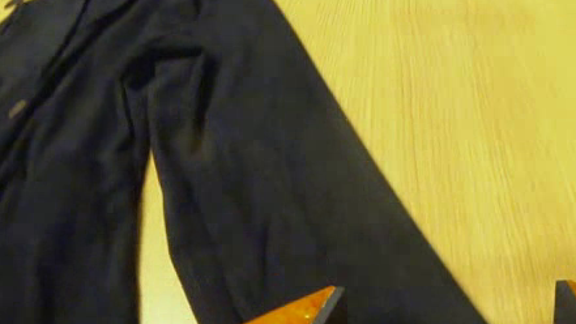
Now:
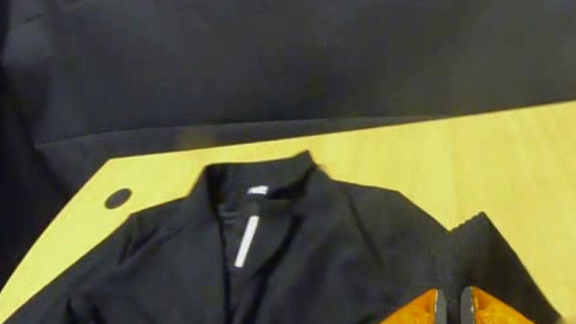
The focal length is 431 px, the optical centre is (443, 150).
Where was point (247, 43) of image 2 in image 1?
out of view
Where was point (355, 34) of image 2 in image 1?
out of view
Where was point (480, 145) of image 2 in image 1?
out of view
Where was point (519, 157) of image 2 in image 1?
out of view
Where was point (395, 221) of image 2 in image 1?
out of view
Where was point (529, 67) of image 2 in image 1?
out of view
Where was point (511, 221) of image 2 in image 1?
out of view
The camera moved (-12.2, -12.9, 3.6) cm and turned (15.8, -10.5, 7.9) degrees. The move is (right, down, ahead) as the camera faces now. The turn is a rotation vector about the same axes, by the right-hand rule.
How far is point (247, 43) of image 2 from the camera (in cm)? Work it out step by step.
In image 1: out of view, so can't triangulate
Depth: about 67.0 cm
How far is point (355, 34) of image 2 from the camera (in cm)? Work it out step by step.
In image 1: out of view, so can't triangulate
Depth: about 65.1 cm
